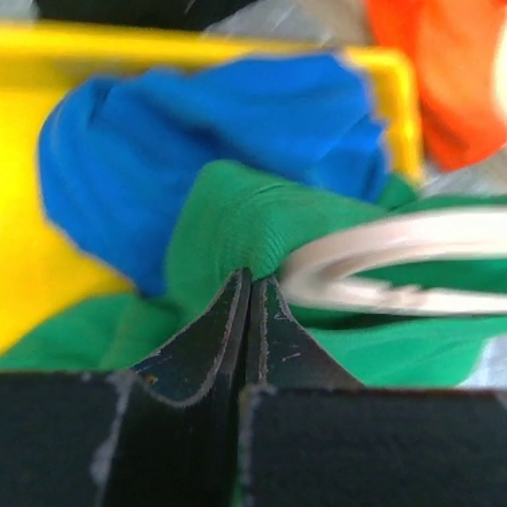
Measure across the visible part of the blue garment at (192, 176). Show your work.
True size ≈ 19.0 cm
Edge pixels: (43, 199), (381, 147)
Apparent size = √((381 - 43)² + (199 - 147)²) = 342 px
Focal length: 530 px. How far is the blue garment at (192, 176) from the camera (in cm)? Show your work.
Distance = focal length × true size / apparent size = 530 × 19.0 / 342 = 29.4 cm
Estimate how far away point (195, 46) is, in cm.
27.5
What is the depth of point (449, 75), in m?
0.384
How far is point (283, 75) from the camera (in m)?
0.282
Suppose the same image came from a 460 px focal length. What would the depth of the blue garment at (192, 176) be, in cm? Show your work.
Distance = focal length × true size / apparent size = 460 × 19.0 / 342 = 25.6 cm
